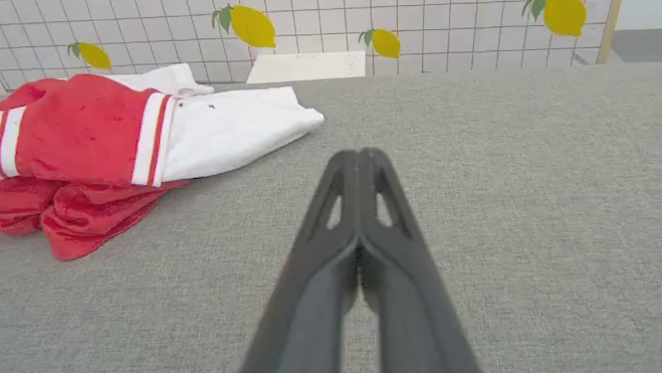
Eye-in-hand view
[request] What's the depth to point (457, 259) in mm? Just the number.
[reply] 268
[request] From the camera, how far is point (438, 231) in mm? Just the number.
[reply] 284
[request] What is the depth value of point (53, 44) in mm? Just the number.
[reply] 974
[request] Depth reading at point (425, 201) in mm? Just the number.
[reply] 303
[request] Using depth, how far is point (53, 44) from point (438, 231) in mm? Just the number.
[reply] 982
